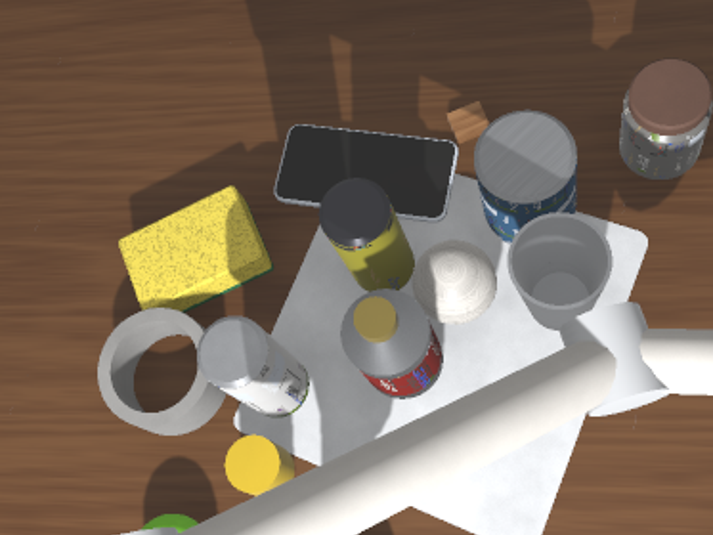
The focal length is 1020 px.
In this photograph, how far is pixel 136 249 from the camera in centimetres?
86.2

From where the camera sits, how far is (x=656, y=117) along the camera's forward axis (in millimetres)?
748

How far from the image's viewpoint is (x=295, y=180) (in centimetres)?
88.8

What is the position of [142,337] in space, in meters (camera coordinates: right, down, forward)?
(-0.181, 0.059, 0.854)

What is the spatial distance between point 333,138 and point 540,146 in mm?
215

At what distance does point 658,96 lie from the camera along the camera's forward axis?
75.2 cm

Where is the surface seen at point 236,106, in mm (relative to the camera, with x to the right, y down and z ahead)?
(-111, -149, 932)

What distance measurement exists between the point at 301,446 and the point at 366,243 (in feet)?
0.643

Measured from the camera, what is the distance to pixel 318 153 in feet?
2.925

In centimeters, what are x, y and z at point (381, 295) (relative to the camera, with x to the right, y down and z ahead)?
(1.8, 2.0, 74.0)

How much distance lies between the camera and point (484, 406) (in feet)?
1.871

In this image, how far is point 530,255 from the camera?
30.45 inches

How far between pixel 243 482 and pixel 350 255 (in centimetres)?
19.4

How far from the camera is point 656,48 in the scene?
0.870 meters

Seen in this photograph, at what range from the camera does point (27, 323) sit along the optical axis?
90.6 cm
